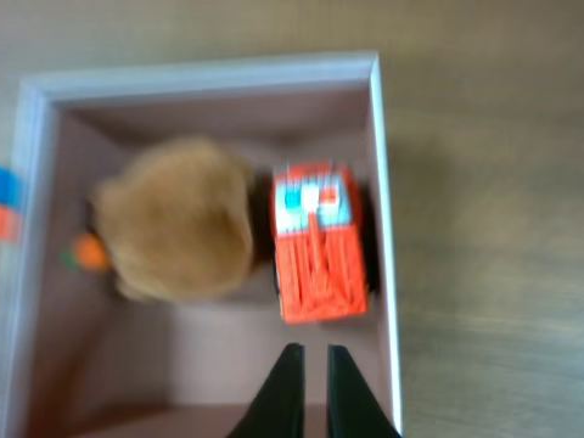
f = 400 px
viewer distance to the spot at column 514, row 113:
28 cm
viewer distance to the spot at column 582, row 264:
25 cm
viewer distance to the spot at column 419, row 365:
26 cm
viewer distance to the spot at column 145, row 400:
28 cm
viewer distance to the spot at column 61, row 245:
24 cm
viewer distance to the spot at column 414, row 104:
29 cm
